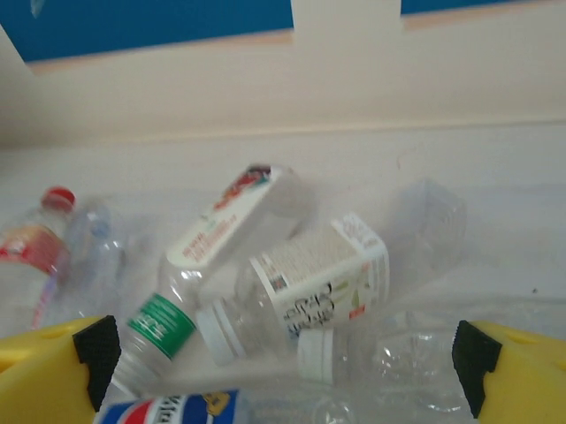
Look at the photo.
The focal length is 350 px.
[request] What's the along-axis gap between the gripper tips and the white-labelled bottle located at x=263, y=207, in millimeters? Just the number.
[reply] 190
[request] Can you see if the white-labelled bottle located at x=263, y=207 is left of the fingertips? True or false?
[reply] true
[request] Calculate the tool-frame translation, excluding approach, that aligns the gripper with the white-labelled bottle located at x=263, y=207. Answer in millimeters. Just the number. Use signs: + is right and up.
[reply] [-18, -54]
